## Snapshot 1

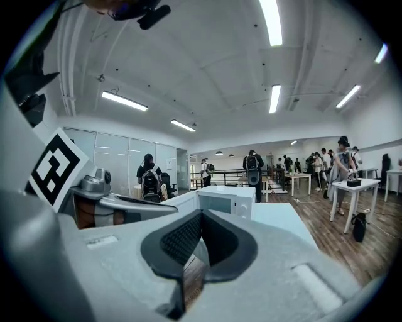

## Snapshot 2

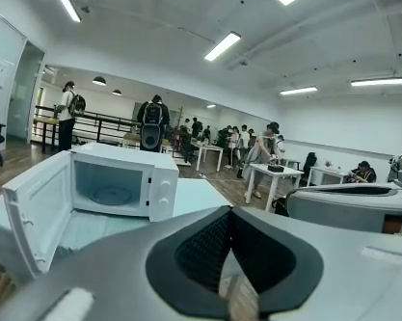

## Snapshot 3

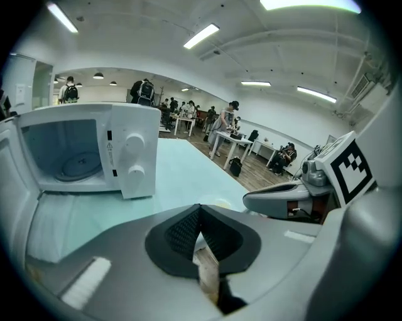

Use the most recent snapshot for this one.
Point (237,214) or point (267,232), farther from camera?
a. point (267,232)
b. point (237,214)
b. point (237,214)
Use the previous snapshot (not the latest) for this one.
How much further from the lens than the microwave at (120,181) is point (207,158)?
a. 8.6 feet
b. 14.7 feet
b. 14.7 feet
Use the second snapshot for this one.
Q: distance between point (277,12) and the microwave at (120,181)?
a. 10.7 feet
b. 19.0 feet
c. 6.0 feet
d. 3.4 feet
a. 10.7 feet
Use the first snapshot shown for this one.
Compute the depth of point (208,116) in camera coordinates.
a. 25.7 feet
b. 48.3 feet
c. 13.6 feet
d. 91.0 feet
c. 13.6 feet
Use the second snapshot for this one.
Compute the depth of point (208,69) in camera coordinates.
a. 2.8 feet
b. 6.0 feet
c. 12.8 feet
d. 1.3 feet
c. 12.8 feet
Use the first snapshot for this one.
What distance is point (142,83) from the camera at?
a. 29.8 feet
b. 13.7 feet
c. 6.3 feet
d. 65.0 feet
c. 6.3 feet
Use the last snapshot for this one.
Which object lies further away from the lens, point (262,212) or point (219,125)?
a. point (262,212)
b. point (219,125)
b. point (219,125)
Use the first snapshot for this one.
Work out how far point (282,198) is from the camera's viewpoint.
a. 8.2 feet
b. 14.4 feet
a. 8.2 feet
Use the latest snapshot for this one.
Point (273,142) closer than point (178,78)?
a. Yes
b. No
b. No
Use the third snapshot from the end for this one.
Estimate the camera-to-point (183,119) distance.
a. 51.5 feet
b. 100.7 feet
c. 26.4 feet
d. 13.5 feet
d. 13.5 feet
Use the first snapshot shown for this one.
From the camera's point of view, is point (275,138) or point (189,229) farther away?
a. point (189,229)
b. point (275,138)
b. point (275,138)
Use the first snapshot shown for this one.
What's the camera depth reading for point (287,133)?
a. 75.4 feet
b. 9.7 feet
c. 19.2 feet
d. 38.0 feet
b. 9.7 feet
